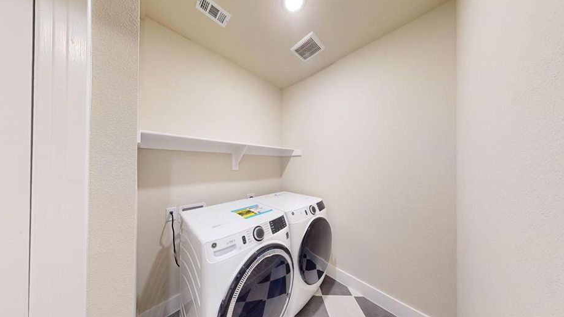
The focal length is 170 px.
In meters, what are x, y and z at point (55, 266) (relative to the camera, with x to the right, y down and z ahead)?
(-0.57, 0.27, 0.37)

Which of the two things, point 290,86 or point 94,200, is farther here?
point 290,86

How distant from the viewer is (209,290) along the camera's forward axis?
664mm

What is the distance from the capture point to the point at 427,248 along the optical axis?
1.15m

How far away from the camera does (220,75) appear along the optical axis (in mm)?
1499

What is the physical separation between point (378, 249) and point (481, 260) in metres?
0.73

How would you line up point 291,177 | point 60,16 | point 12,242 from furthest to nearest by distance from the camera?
point 291,177 → point 60,16 → point 12,242

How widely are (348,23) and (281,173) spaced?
1456 millimetres

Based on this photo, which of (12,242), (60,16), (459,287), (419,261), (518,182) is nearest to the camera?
(12,242)

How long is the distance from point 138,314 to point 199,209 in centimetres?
78

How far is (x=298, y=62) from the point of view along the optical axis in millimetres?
1611

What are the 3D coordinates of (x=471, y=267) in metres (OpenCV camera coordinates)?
(0.85, 0.50, 0.80)

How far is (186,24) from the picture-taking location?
1.19 metres

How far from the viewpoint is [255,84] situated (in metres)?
1.79

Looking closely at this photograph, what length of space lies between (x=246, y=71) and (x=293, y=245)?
1650 millimetres

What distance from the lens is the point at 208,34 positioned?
1279 millimetres

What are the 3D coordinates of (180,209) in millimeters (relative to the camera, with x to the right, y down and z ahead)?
(-791, 396, 1202)

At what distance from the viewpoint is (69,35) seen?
41cm

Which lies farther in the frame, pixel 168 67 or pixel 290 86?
pixel 290 86

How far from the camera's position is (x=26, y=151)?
0.35 meters

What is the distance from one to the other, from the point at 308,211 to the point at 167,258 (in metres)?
1.13

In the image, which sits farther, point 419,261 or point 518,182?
point 419,261

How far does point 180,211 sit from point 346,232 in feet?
4.60
